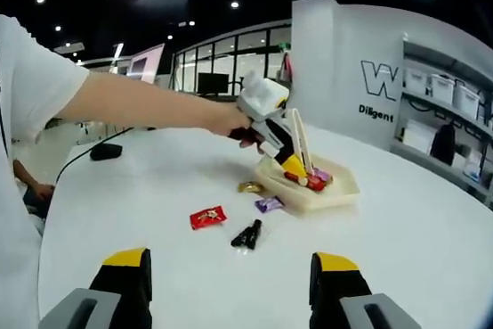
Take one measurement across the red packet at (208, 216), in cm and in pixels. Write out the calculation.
Physical size ≈ 4.5 cm
Edges: (190, 222), (223, 212)
Size in pixels = √((223 - 190)² + (222 - 212)²) = 34 px
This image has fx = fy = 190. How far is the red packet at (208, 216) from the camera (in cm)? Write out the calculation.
Depth = focal length × physical size / size in pixels = 190 × 4.5 / 34 = 25.1 cm
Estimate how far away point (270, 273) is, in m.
0.170
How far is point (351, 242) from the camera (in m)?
0.202
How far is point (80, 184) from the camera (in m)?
0.298
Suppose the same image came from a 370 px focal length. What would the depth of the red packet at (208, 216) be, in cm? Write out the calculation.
Depth = focal length × physical size / size in pixels = 370 × 4.5 / 34 = 49.0 cm
